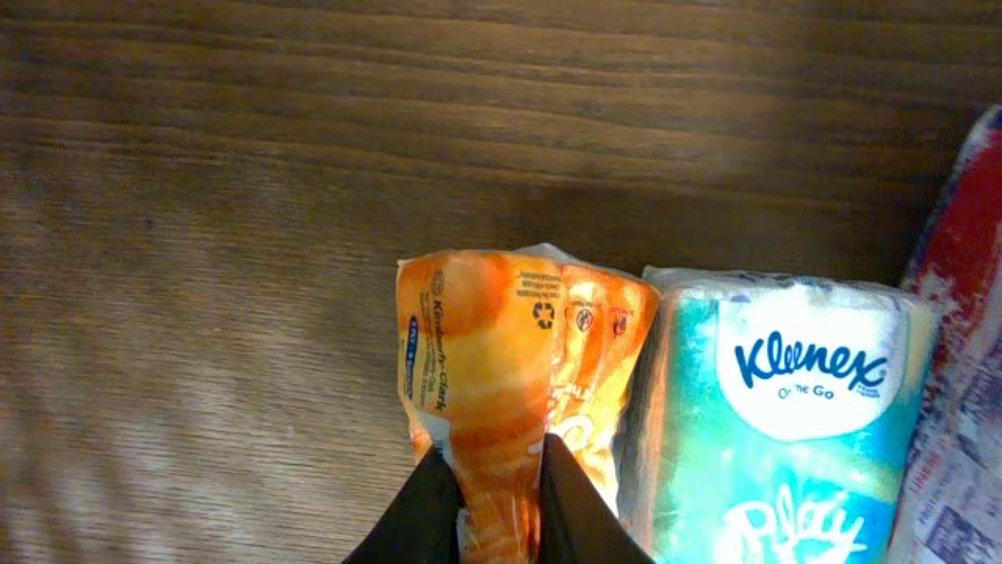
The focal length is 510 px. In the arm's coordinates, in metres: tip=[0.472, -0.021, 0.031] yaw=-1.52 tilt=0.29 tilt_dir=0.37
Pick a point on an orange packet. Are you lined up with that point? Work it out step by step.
Orange packet: at (509, 353)
Where the gripper would land: (497, 462)
Gap right in the image ≈ 0.003 m
Gap up in the image ≈ 0.026 m
Image right, in the arm's axes = (cos(yaw), sin(yaw)) = (cos(-1.52), sin(-1.52)) = (0.051, -0.999)
Image up, in the arm's axes = (-sin(yaw), cos(yaw)) = (0.999, 0.051)
Move = gap right × image right + gap up × image up = 0.003 × (0.051, -0.999) + 0.026 × (0.999, 0.051) = (0.026, -0.002) m
Goal = tip + move = (0.472, -0.021) + (0.026, -0.002) = (0.498, -0.023) m
Length of the move = √(0.026² + (-0.002)²) = 0.026 m
Lined up (within 0.02 m)? 0.026 ≥ 0.02, so no
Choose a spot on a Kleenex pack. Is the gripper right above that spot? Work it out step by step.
Kleenex pack: at (791, 409)
Where the gripper would land: (497, 462)
Gap right in the image ≈ 0.057 m
Gap up in the image ≈ 0.010 m
Image right, in the arm's axes = (cos(yaw), sin(yaw)) = (cos(-1.52), sin(-1.52)) = (0.051, -0.999)
Image up, in the arm's axes = (-sin(yaw), cos(yaw)) = (0.999, 0.051)
Move = gap right × image right + gap up × image up = 0.057 × (0.051, -0.999) + 0.010 × (0.999, 0.051) = (0.013, -0.056) m
Goal = tip + move = (0.472, -0.021) + (0.013, -0.056) = (0.485, -0.077) m
Length of the move = √(0.013² + (-0.056)²) = 0.057 m
Lined up (within 0.02 m)? 0.057 ≥ 0.02, so no
